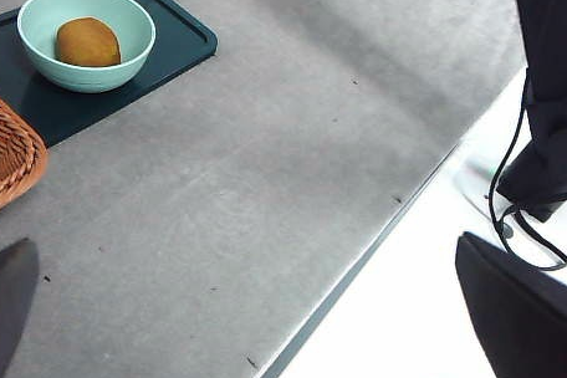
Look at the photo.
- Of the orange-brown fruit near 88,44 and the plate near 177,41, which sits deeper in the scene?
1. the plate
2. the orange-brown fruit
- 1
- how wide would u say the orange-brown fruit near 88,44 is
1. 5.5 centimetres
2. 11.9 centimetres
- 1
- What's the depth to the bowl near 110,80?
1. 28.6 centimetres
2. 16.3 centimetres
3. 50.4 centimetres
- 3
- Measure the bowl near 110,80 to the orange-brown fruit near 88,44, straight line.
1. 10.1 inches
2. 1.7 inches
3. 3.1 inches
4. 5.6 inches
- 2
